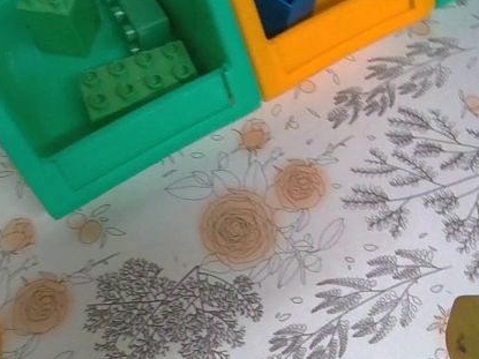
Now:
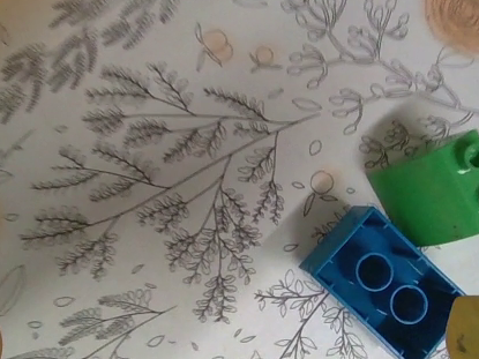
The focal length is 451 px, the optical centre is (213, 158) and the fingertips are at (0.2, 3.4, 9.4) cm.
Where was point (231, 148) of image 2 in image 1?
out of view
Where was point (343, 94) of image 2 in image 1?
out of view
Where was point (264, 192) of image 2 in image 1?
out of view
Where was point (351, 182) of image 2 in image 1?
out of view
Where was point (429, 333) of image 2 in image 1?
out of view
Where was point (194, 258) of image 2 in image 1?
[464, 235]
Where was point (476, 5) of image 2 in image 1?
out of view
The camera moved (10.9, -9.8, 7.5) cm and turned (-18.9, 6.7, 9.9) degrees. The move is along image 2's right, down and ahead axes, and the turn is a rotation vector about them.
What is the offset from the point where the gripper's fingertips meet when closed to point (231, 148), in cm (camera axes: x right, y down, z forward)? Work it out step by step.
Same point in image 1: out of view, so can't triangulate
Depth by eye ≈ 17.5 cm
Right of the camera = (x - centre x) * depth / focal length = (231 - 213) * 17.5 / 451 = 0.7 cm
Down from the camera = (y - centre y) * depth / focal length = (148 - 158) * 17.5 / 451 = -0.4 cm
From the fingertips = (right, down, depth) - fingertips = (0.7, -0.4, 17.5) - (0.2, 3.4, 9.4) = (0.5, -3.8, 8.1) cm
Would closing now pinch that exact spot? no
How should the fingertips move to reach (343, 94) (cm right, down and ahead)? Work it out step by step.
Same point in image 1: out of view, so can't triangulate
Depth by eye ≈ 18.0 cm
Right of the camera = (x - centre x) * depth / focal length = (343 - 213) * 18.0 / 451 = 5.2 cm
Down from the camera = (y - centre y) * depth / focal length = (94 - 158) * 18.0 / 451 = -2.6 cm
From the fingertips = (right, down, depth) - fingertips = (5.2, -2.6, 18.0) - (0.2, 3.4, 9.4) = (5.0, -6.0, 8.6) cm
Would closing now pinch that exact spot? no
